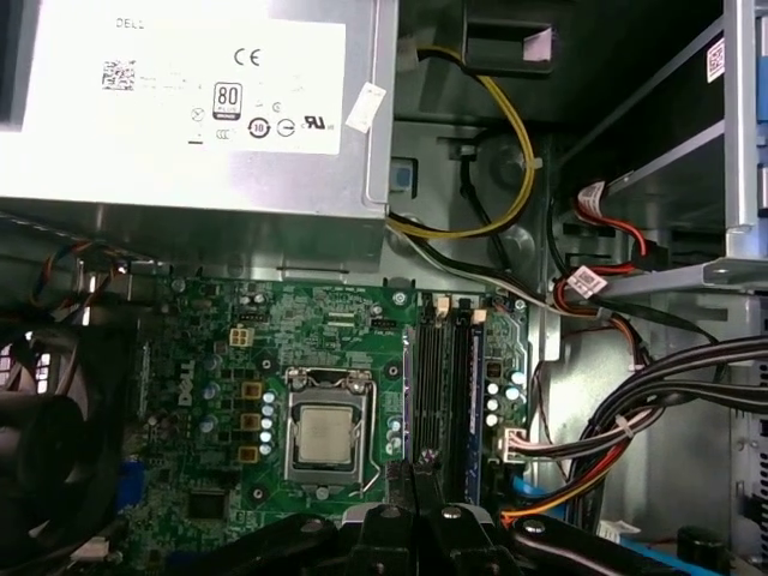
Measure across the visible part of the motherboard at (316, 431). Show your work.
Actual size ≈ 20.7 cm
Endpoints: (141, 424), (494, 440)
Apparent size = √((494 - 141)² + (440 - 424)²) = 353 px
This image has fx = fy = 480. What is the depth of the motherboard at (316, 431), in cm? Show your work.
Distance = focal length · actual size / apparent size = 480 · 20.7 / 353 = 28.1 cm
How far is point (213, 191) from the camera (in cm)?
14.5
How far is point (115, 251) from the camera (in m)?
0.242
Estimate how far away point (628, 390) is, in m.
0.236
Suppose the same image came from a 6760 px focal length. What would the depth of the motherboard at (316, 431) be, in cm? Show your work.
Distance = focal length · actual size / apparent size = 6760 · 20.7 / 353 = 396.4 cm
